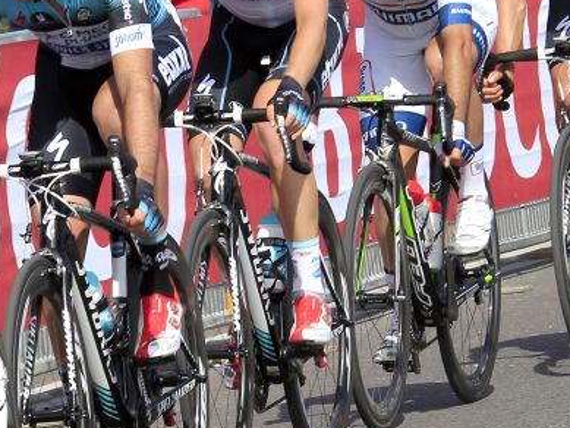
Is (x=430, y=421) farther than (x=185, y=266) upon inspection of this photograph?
Yes

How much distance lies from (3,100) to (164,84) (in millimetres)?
3013

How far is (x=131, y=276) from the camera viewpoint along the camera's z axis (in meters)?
7.60

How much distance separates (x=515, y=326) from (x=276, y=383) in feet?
11.4

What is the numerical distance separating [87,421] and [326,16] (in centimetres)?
200

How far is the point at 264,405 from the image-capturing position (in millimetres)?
8400

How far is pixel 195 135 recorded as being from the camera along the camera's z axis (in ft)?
27.5

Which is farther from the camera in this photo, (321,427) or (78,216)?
(321,427)

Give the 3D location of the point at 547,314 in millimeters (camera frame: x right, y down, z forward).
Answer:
(1335, 511, 11922)

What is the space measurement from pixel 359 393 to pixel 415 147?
1026mm

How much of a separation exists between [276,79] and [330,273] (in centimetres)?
75

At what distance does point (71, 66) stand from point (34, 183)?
900 mm

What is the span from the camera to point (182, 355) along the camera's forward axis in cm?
774

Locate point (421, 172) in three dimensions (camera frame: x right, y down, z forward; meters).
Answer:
(0.56, -0.17, 9.68)

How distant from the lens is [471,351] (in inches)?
382

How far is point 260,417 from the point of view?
395 inches

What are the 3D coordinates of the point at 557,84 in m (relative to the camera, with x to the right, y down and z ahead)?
(1.15, -0.55, 9.87)

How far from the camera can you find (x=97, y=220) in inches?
284

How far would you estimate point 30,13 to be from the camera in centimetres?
767

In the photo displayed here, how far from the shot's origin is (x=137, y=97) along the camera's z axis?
7.47 metres
